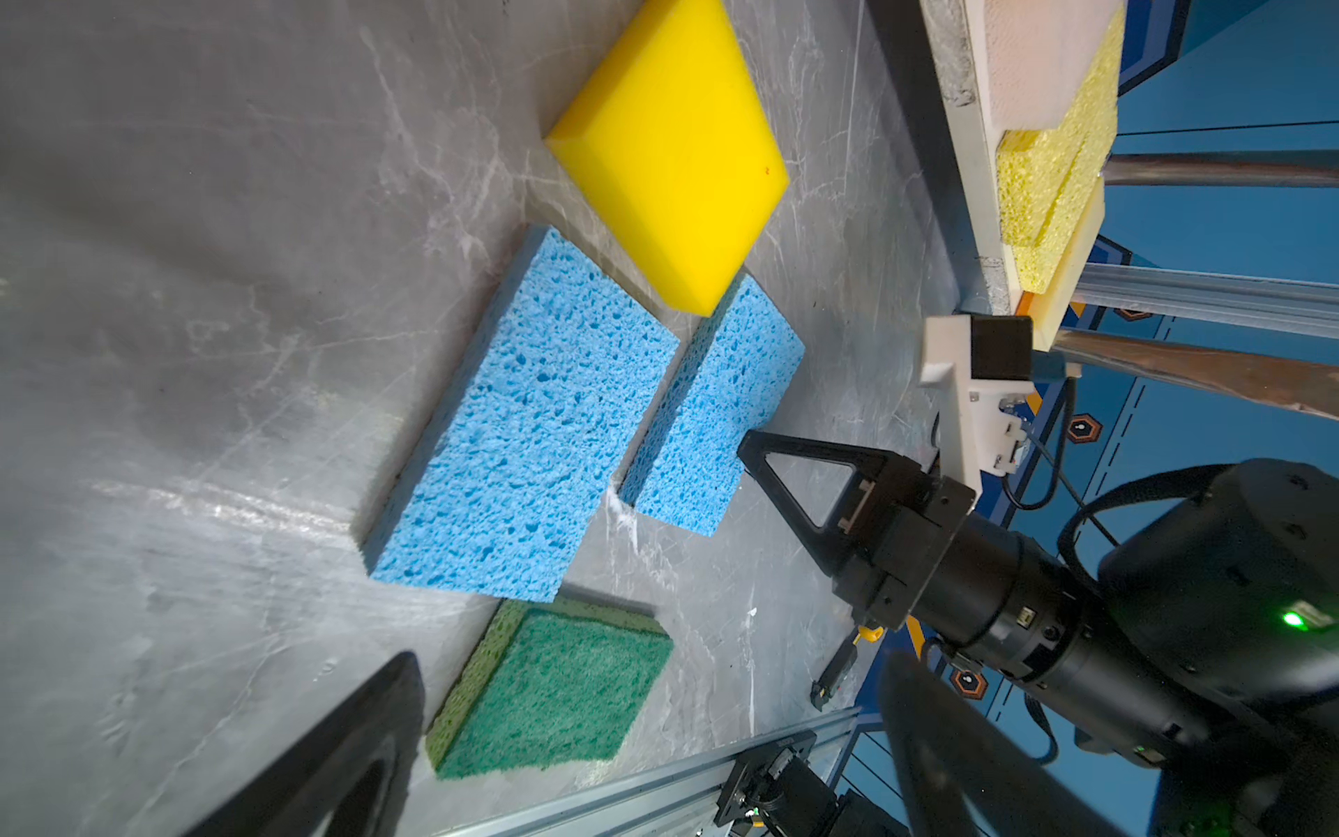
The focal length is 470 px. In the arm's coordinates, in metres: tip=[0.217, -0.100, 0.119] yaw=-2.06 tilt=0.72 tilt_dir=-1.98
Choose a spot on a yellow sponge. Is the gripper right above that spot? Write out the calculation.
Yellow sponge: pixel (662, 141)
Going straight down, the gripper lands at: (463, 482)
Error right in the picture ≈ 0.078 m
Error up in the picture ≈ 0.099 m
Picture right, in the arm's axes = (cos(yaw), sin(yaw)) = (cos(-2.06), sin(-2.06)) = (-0.470, -0.883)
Picture up, in the arm's axes = (-sin(yaw), cos(yaw)) = (0.883, -0.470)
Move = error right · picture right + error up · picture up = 0.078 · (-0.470, -0.883) + 0.099 · (0.883, -0.470) = (0.051, -0.115) m
Goal = tip + move = (0.217, -0.100) + (0.051, -0.115) = (0.268, -0.215) m
Distance to move = √(0.051² + (-0.115)²) = 0.126 m
Lined up (within 0.02 m)? 0.126 ≥ 0.02, so no
